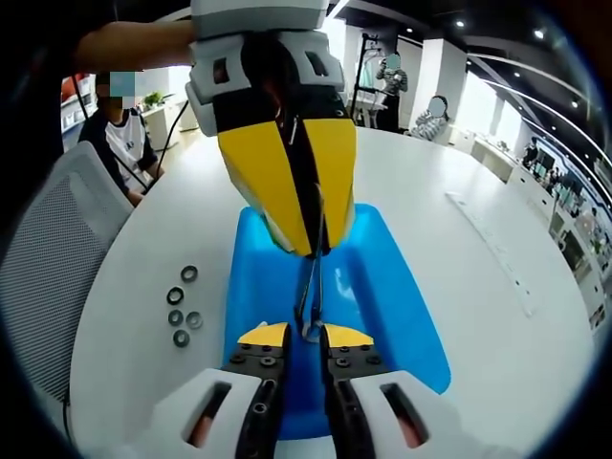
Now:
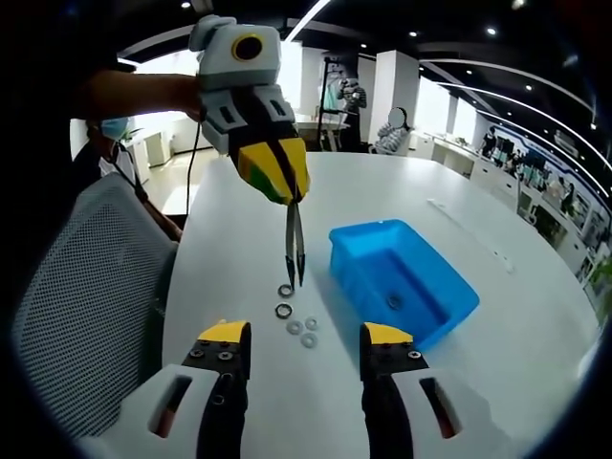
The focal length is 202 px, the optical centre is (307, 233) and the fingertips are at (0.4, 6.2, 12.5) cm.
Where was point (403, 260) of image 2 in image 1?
[363, 263]
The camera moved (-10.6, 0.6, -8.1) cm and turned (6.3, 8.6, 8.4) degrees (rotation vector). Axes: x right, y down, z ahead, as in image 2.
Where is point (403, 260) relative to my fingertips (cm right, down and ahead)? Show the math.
Match in image 1: (363, 263)
Lens distortion: too large to triangulate
Depth ≈ 27.0 cm
Right of the camera ≈ 13.9 cm
Down from the camera ≈ 3.9 cm
From the fingertips = (right, down, depth) - fingertips = (13.9, 3.9, 27.0) - (0.4, 6.2, 12.5) = (13.5, -2.3, 14.5) cm
Between the fingers? no
